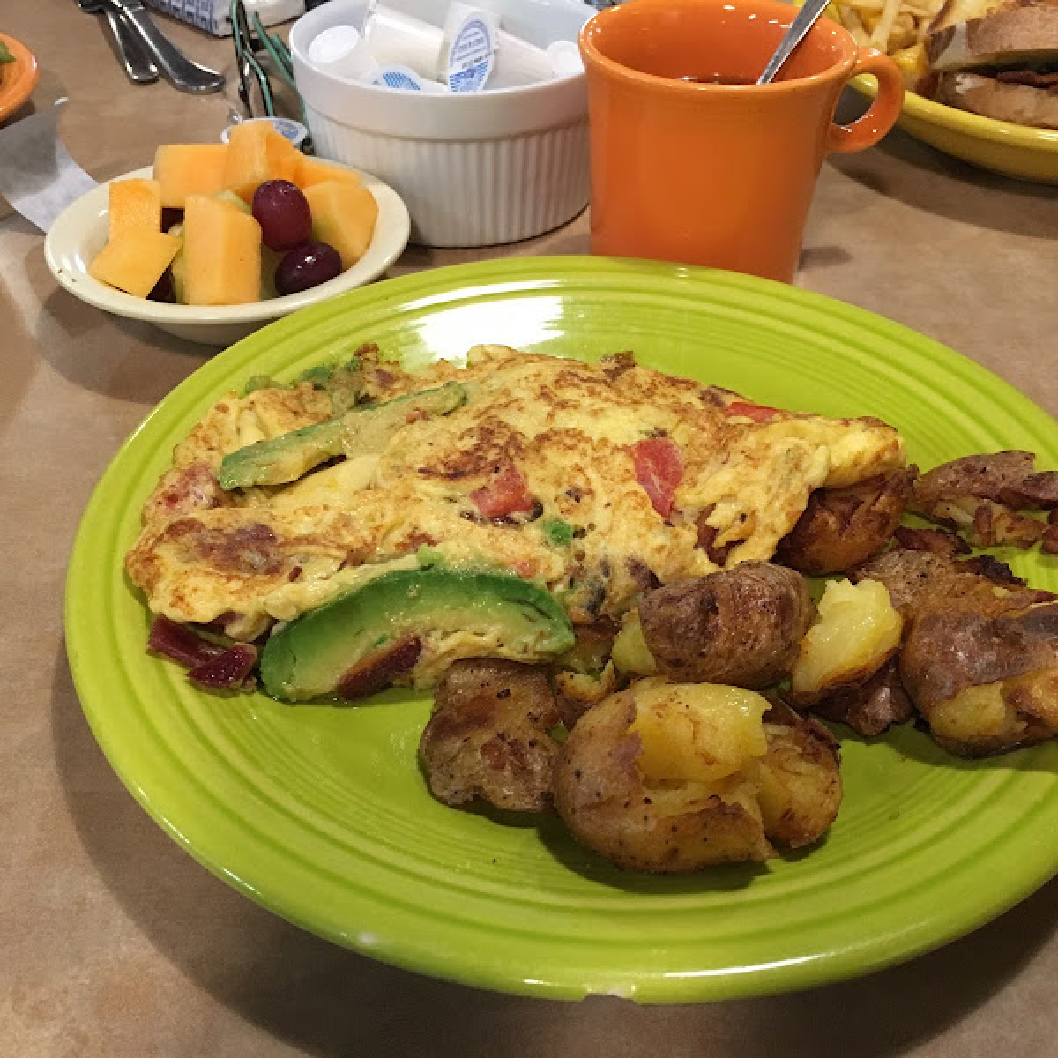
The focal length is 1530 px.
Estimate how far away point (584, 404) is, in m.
0.411
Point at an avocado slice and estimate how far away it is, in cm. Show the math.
Position in the image: (402, 619)
Edges: (261, 655), (551, 598)
Size in pixels = sqrt((551 - 261)^2 + (655 - 598)^2) = 296 px
True size ≈ 7.0 cm
Distance from the camera = focal length * true size / size in pixels = 1530 * 7.0 / 296 = 36.2 cm
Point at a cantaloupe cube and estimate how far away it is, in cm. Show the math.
Position in the image: (219, 253)
Edges: (208, 196), (228, 304)
Size in pixels = sqrt((228 - 208)^2 + (304 - 196)^2) = 110 px
True size ≈ 3.5 cm
Distance from the camera = focal length * true size / size in pixels = 1530 * 3.5 / 110 = 48.7 cm
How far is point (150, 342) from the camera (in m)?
0.522
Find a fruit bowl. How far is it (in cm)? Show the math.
Position in the image: (207, 318)
Edges: (52, 272), (401, 251)
Size in pixels = sqrt((401 - 52)^2 + (272 - 251)^2) = 350 px
True size ≈ 11.3 cm
Distance from the camera = focal length * true size / size in pixels = 1530 * 11.3 / 350 = 49.4 cm
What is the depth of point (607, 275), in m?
0.468
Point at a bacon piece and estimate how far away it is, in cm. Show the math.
Position in the image: (379, 667)
Edges: (337, 693), (420, 642)
Size in pixels = sqrt((420 - 337)^2 + (693 - 642)^2) = 97 px
True size ≈ 2.3 cm
Distance from the camera = focal length * true size / size in pixels = 1530 * 2.3 / 97 = 36.3 cm
